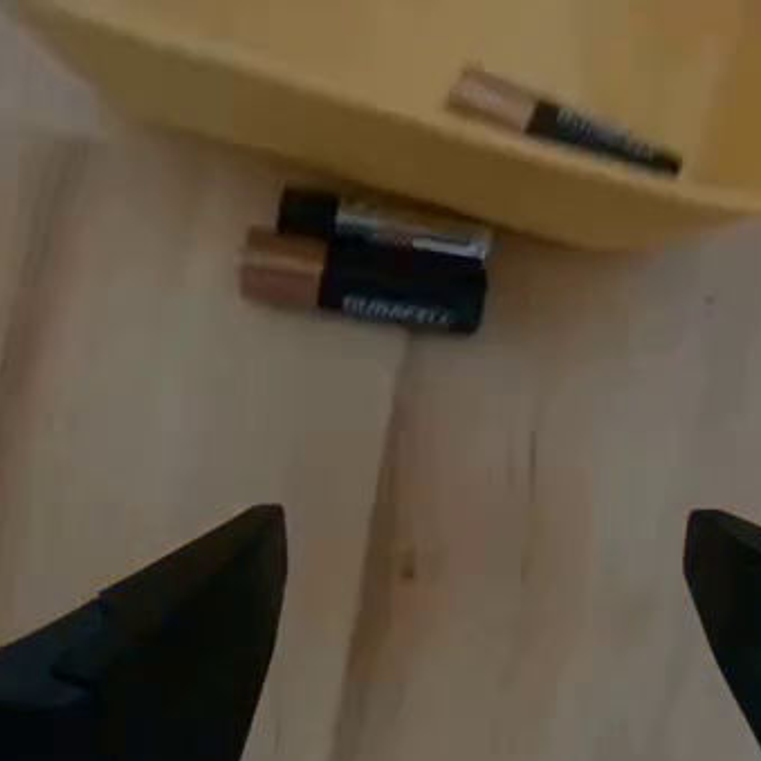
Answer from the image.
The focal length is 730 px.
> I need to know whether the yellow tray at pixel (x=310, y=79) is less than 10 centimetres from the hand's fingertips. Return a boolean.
True
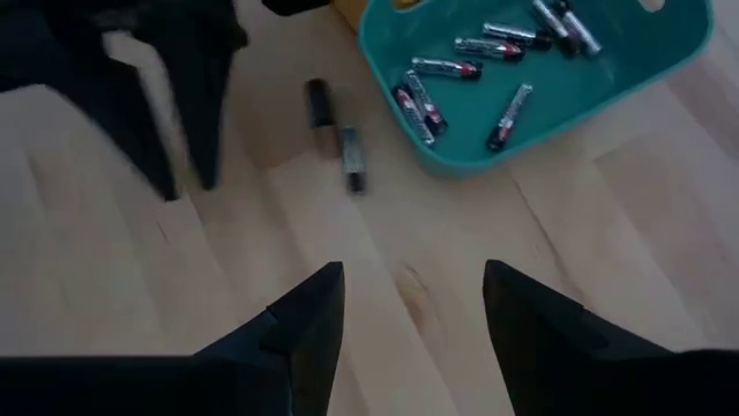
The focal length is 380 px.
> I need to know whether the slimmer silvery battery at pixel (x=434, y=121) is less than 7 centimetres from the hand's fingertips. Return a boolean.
False
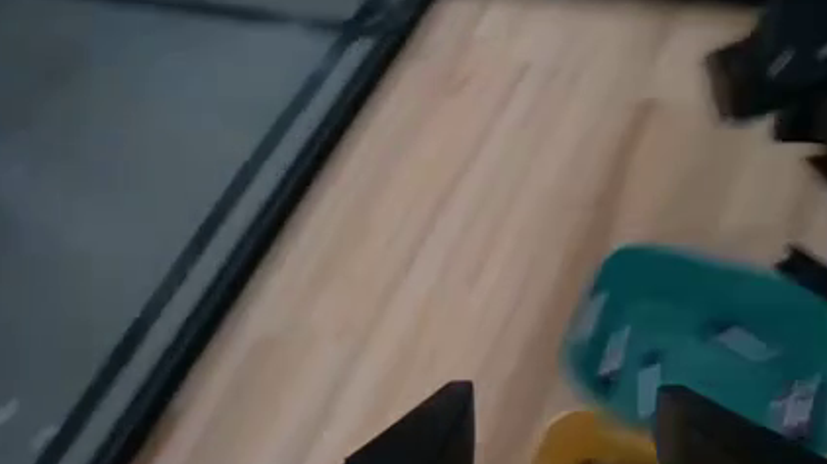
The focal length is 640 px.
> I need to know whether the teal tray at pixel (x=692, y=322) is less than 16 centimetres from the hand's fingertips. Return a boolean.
False
